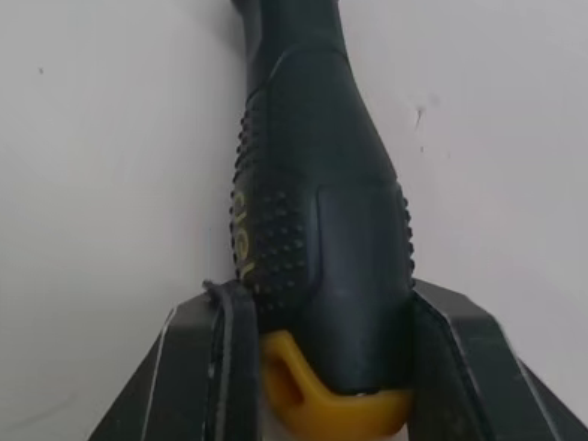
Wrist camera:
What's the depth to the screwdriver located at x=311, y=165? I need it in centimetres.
About 8.8 centimetres.

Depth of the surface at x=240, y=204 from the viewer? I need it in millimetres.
Somewhere near 94 millimetres.

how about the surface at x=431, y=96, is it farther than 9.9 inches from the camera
no

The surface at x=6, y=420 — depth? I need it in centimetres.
About 8.7 centimetres.

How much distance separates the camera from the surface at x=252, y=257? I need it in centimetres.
It's roughly 8.9 centimetres from the lens.

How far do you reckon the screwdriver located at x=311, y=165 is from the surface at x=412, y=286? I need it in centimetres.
Around 2.3 centimetres.

